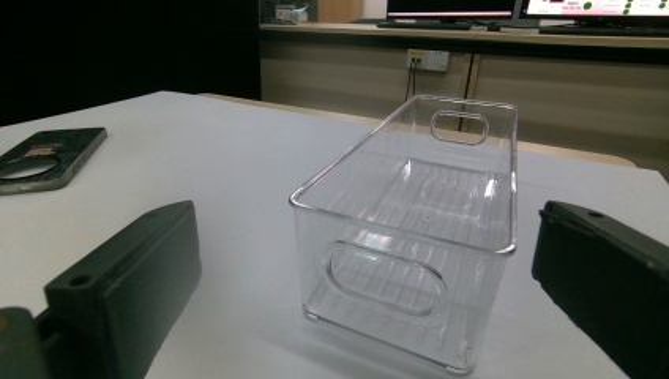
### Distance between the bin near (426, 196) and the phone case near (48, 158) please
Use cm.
39.2

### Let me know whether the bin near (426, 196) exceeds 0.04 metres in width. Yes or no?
Yes

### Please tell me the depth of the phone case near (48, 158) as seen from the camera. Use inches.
14.2

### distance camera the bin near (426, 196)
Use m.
0.313

